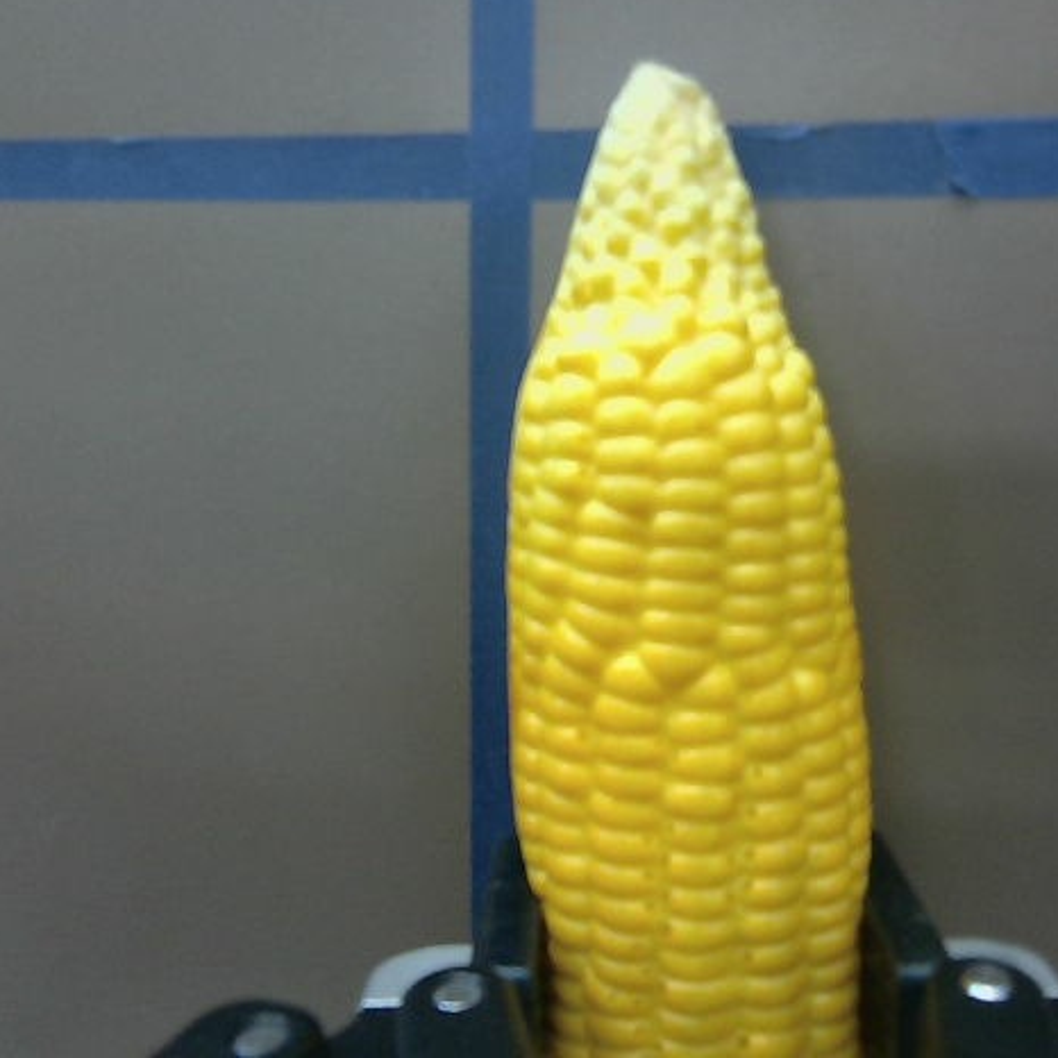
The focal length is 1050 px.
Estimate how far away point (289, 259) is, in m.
0.185
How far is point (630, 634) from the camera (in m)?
0.112
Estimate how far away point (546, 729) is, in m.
0.118
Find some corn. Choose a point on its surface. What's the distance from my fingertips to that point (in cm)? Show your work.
Where the fingertips would meet: at (686, 894), depth: about 16.0 cm
Corn: at (693, 791), depth: about 11.3 cm
Ahead = object depth - fingertip depth = 11.3 - 16.0 = -4.7 cm
Right of the fingertips: about -0.3 cm
Down from the fingertips: about -2.8 cm
Total distance = sqrt(ahead^2 + right^2 + down^2) = sqrt((-4.7)^2 + (-0.3)^2 + (-2.8)^2) = 5.5 cm
